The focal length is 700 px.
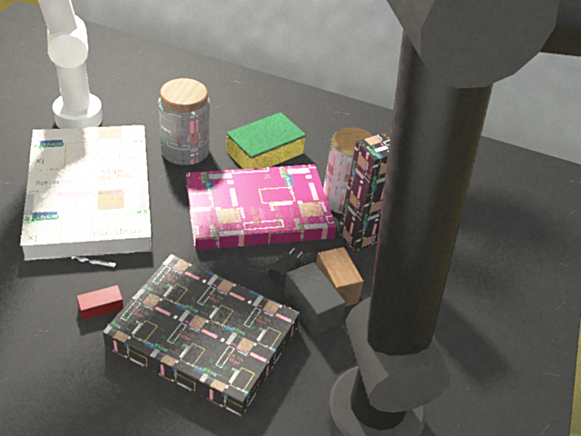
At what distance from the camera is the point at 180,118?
104.9cm

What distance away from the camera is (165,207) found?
1050 mm

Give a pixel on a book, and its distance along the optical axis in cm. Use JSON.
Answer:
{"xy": [258, 206], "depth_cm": 103.6}

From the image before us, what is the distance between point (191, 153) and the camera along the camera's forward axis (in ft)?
3.610

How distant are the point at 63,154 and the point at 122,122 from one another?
147 mm

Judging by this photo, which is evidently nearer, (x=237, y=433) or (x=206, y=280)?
(x=237, y=433)

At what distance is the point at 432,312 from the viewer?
64.2 centimetres

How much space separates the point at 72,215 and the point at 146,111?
30.0cm

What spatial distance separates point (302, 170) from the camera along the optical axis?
3.620 feet

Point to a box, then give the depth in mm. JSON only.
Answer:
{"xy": [202, 332], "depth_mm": 856}

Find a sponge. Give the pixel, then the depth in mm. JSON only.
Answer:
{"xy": [265, 142], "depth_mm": 1117}

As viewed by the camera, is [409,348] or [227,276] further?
[227,276]

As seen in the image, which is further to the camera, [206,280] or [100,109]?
[100,109]

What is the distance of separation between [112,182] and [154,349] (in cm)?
30.8

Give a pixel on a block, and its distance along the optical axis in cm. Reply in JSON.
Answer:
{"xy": [314, 298], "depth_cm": 89.3}

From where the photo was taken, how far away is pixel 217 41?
147.3 cm

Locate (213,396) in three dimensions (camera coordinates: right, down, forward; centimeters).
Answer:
(-8.9, 20.7, 81.7)

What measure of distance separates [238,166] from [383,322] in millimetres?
535

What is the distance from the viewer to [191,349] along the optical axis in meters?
0.837

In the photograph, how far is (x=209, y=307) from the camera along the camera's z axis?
34.79 inches

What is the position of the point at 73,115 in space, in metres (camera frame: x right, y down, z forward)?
(-0.349, -0.164, 1.129)
